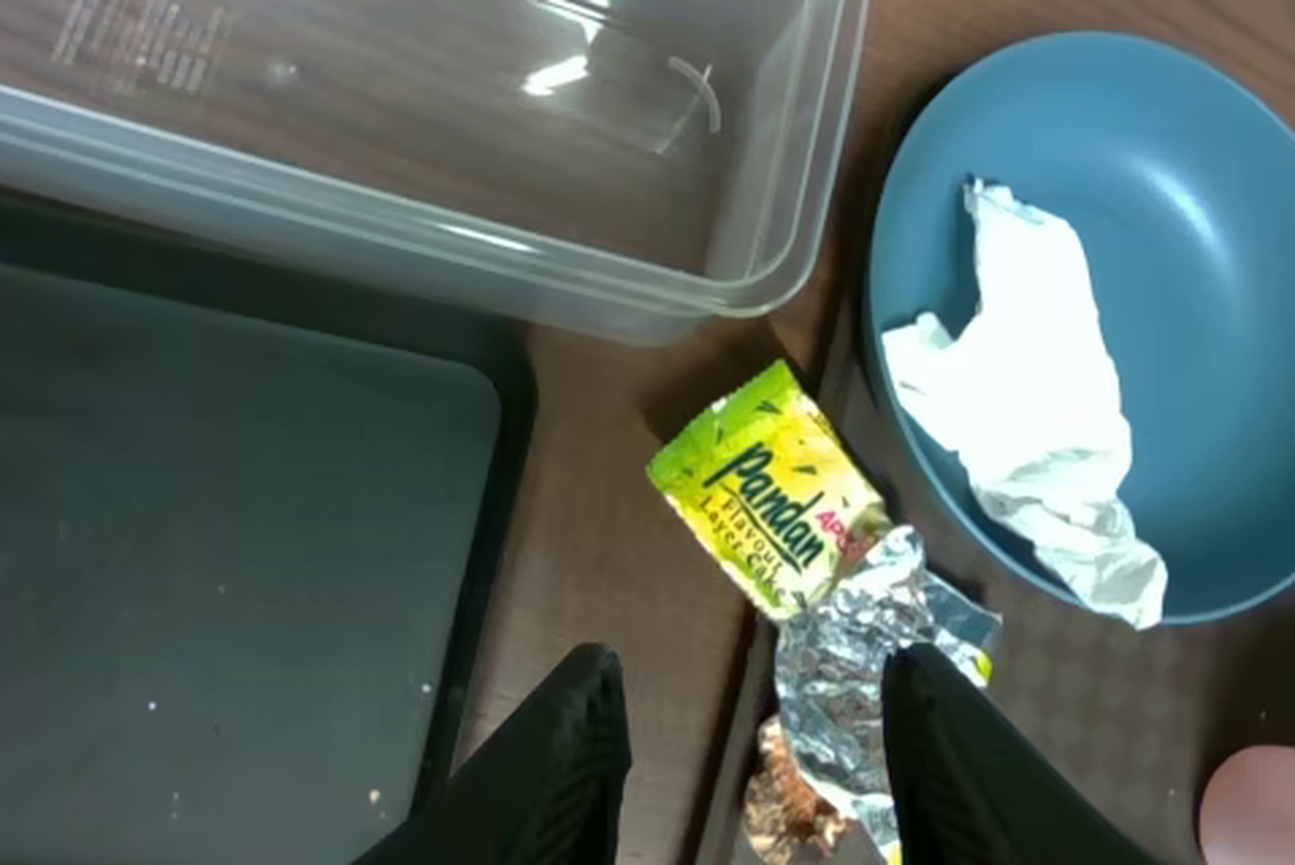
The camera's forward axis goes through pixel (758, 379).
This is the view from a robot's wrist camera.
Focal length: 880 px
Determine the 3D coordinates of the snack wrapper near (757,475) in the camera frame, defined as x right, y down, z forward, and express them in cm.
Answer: -0.1, 3.0, 27.2
